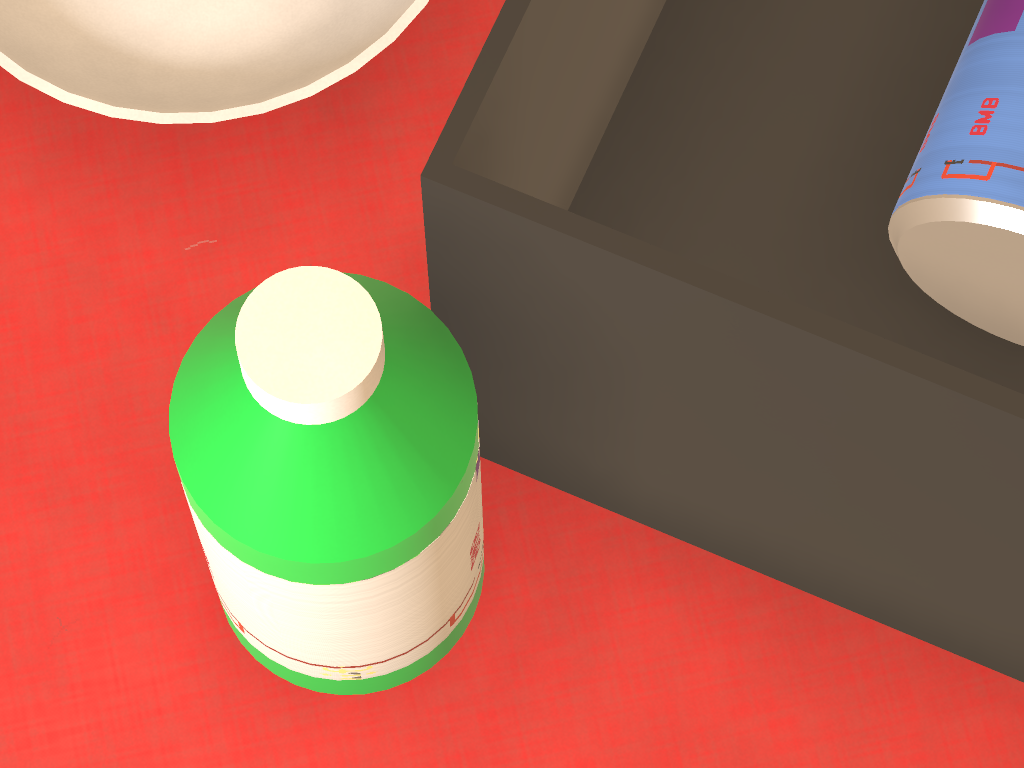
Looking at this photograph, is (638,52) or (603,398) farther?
(638,52)

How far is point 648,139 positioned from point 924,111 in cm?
7.3

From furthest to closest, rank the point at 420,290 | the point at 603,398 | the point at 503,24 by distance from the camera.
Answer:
the point at 420,290 → the point at 603,398 → the point at 503,24

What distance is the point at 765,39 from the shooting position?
862 millimetres

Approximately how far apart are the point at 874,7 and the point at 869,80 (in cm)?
2.1

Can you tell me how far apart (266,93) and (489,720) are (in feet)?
0.559

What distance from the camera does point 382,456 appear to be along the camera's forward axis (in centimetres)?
68.5

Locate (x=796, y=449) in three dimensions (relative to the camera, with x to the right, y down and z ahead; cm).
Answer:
(6.3, 1.5, 72.2)

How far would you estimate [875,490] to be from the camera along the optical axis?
2.376 feet

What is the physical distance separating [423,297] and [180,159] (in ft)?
0.246

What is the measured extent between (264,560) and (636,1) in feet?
0.641

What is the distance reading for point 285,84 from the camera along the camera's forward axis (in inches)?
32.97

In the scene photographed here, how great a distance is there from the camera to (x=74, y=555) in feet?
2.683

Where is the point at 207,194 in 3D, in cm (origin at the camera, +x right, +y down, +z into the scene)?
(-8.0, -4.9, 85.1)

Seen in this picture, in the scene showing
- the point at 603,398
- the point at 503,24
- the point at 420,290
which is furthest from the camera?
the point at 420,290

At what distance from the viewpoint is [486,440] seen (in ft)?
2.663

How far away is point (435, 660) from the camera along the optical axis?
0.805 meters

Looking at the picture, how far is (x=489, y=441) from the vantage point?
81.1 centimetres

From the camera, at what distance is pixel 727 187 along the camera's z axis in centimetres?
84.7

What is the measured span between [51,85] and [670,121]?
16.1 cm

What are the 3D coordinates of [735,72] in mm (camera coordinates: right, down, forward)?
(59, -82, 859)

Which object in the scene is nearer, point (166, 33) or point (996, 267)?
point (996, 267)
